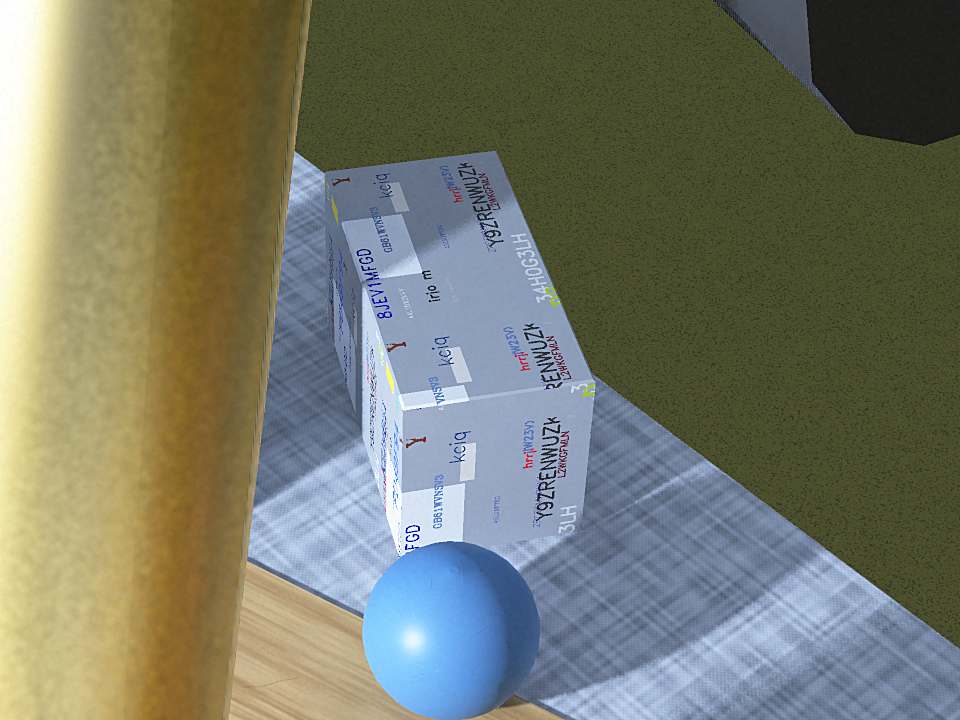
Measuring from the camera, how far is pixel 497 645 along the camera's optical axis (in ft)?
2.151

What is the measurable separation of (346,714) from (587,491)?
133mm

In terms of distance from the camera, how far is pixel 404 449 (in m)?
0.704

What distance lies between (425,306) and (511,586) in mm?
113

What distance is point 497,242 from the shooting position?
0.757 metres

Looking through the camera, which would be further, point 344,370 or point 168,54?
point 344,370

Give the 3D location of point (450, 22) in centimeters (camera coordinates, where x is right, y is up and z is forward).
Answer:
(-3.1, 34.9, 220.5)

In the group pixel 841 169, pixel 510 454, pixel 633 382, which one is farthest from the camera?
pixel 841 169

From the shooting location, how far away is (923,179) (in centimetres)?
203.4

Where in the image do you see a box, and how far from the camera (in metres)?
(456, 353), 0.712 metres

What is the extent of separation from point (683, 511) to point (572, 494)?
4.8 cm

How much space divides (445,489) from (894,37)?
1.301 feet

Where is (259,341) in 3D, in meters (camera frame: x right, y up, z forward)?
(-0.038, 0.003, 0.366)

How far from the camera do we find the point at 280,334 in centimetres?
82.7

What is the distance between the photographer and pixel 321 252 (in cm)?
86.5

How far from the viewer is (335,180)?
0.780 metres

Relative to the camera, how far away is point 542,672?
70.7 centimetres

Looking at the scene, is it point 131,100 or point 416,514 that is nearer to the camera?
point 131,100
